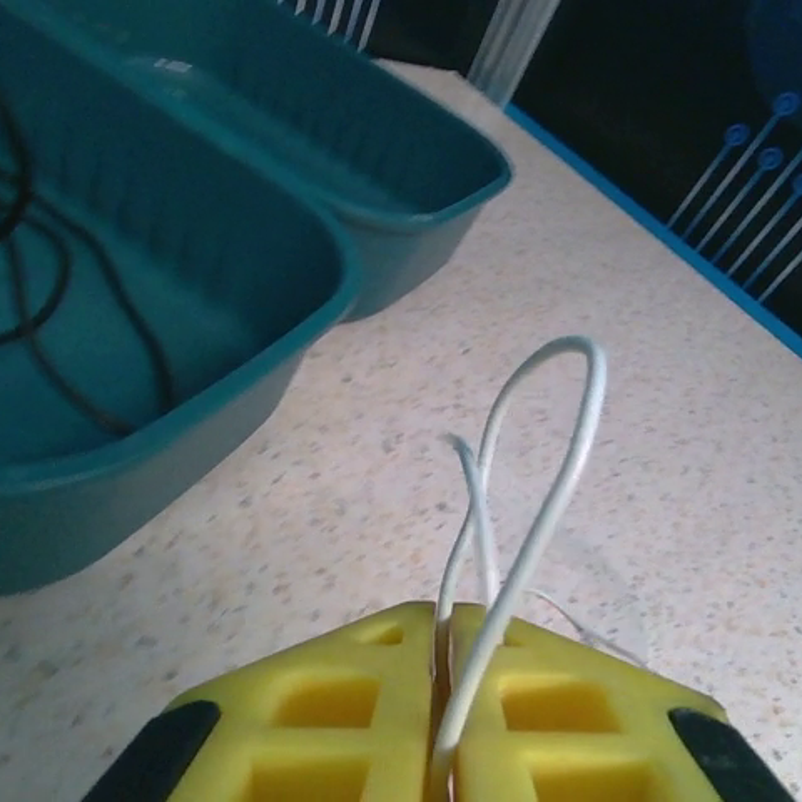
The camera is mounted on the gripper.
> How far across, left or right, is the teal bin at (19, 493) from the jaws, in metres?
0.074m left
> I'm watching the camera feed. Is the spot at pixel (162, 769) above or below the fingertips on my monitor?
below
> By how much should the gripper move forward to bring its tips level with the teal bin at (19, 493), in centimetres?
2.4cm
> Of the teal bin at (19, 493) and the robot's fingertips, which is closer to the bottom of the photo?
the robot's fingertips
